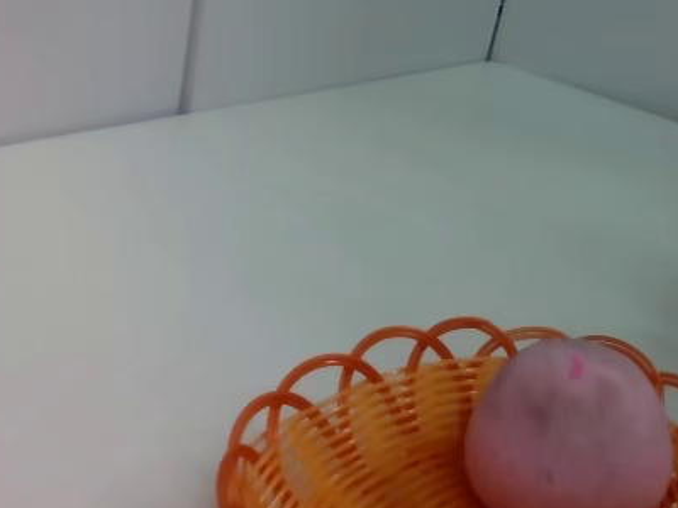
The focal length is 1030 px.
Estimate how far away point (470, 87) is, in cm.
81.4
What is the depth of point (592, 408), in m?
0.295
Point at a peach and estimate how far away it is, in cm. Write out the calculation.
Location: (570, 442)
Edge pixels: (465, 439), (672, 439)
Size in pixels = 672 - 465 = 207 px
Real size ≈ 6.1 cm
Distance = focal length × real size / size in pixels = 1030 × 6.1 / 207 = 30.4 cm
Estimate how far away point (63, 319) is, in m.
0.377
